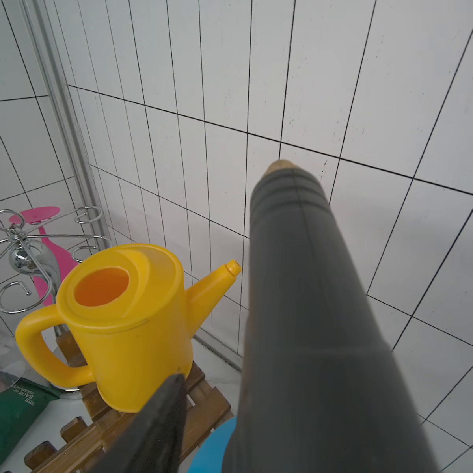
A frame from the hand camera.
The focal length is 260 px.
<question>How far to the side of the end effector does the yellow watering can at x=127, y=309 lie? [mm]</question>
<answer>100 mm to the left</answer>
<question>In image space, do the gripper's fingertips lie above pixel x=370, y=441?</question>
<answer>Yes</answer>
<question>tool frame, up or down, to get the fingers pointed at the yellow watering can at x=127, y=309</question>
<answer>Down</answer>
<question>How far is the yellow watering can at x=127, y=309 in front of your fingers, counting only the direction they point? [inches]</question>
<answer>About 3.6 in</answer>
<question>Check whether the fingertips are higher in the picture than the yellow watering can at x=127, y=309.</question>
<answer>No</answer>
